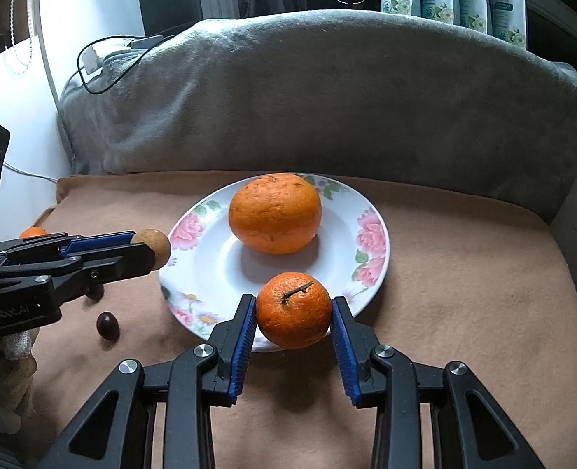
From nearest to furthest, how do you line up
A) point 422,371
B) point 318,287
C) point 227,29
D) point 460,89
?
point 422,371
point 318,287
point 460,89
point 227,29

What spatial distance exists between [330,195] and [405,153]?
0.088 metres

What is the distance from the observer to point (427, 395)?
0.061 metres

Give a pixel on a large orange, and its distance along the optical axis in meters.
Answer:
(275, 213), 0.172 meters

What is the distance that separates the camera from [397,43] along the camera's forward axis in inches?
5.96

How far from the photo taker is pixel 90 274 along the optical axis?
9.3 centimetres

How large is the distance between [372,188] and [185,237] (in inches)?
7.25

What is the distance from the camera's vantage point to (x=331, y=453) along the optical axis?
0.101 meters

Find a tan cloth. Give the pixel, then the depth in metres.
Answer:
(454, 287), 0.165 metres

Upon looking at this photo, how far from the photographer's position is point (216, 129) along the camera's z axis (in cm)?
24.6

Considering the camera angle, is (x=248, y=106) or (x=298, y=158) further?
(x=298, y=158)

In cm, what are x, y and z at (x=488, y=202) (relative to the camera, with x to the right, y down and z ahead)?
(21.7, -3.5, 21.2)

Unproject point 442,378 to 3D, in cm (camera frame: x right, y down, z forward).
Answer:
(5.2, 4.8, 6.3)

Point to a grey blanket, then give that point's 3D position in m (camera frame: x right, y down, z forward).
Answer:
[330,102], at (0.038, -0.120, 0.206)

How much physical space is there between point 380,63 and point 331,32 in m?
0.049

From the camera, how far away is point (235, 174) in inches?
11.16

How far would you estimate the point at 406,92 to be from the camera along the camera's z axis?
0.179 metres

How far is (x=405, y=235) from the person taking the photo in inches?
8.10

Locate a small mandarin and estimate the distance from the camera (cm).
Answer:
(294, 310), 10.3 cm

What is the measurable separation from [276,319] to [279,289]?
1.4 centimetres

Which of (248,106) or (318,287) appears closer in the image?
(318,287)
